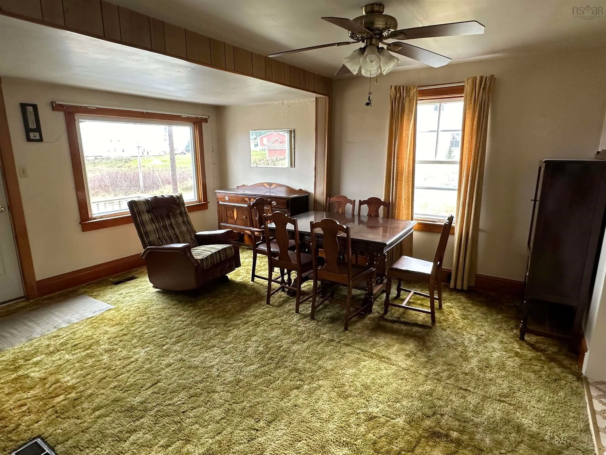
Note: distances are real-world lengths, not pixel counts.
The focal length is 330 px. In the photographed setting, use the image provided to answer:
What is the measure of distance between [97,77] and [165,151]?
5.88 ft

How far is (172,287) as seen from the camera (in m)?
3.61

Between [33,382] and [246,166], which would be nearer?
[33,382]

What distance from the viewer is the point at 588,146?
10.2 feet

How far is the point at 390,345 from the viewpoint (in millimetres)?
2715

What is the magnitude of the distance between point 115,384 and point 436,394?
2.15 m

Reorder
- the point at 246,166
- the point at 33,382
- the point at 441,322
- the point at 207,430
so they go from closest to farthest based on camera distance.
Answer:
1. the point at 207,430
2. the point at 33,382
3. the point at 441,322
4. the point at 246,166

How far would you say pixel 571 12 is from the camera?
2.22m

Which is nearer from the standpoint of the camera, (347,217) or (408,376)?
(408,376)

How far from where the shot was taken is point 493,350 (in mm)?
2656

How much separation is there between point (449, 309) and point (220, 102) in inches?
166

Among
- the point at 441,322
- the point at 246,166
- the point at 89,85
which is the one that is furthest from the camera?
the point at 246,166

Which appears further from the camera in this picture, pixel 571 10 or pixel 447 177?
pixel 447 177

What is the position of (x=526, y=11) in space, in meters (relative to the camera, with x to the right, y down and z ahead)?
(1.49, -1.44, 2.23)

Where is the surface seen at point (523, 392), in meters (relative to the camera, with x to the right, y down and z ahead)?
(1.44, 1.08, 2.19)

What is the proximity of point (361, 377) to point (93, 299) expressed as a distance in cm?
297

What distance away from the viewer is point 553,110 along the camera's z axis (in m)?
3.22

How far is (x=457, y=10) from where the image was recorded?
7.25 feet

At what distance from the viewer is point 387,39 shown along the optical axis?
2.41m

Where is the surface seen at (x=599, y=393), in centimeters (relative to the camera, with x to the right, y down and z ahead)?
(192, 108, 216)

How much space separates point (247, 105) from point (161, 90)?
1592 mm

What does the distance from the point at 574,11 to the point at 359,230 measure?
7.20 ft

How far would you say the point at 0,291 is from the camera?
3.44 meters
